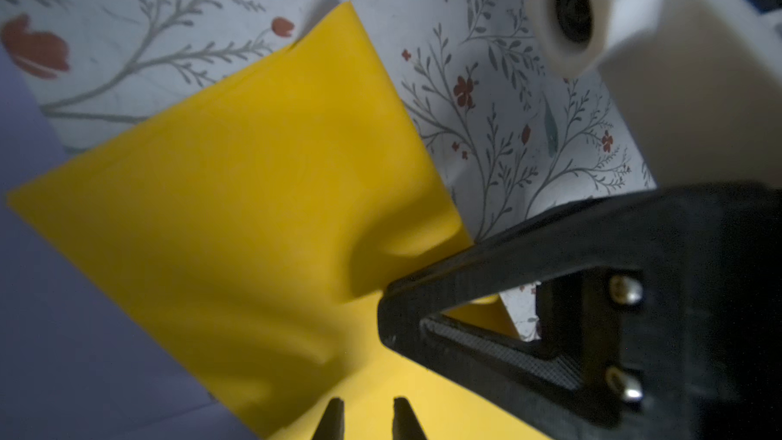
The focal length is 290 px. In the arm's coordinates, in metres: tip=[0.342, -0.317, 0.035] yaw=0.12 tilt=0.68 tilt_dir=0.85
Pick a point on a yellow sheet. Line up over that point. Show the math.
Yellow sheet: pixel (243, 219)
Going straight down, the gripper lands at: (343, 388)
Gap right in the picture ≈ -0.034 m
Gap up in the picture ≈ 0.059 m
Picture right, in the arm's axes = (cos(yaw), sin(yaw)) = (cos(0.12), sin(0.12)) = (0.993, 0.120)
Picture up, in the arm's axes = (-sin(yaw), cos(yaw)) = (-0.120, 0.993)
Move = gap right · picture right + gap up · picture up = -0.034 · (0.993, 0.120) + 0.059 · (-0.120, 0.993) = (-0.041, 0.055) m
Target = tip + move = (0.342, -0.317) + (-0.041, 0.055) = (0.301, -0.262) m
Length of the move = √((-0.041)² + 0.055²) = 0.069 m
Lined up before the move (within 0.02 m)? 0.069 ≥ 0.02, so no
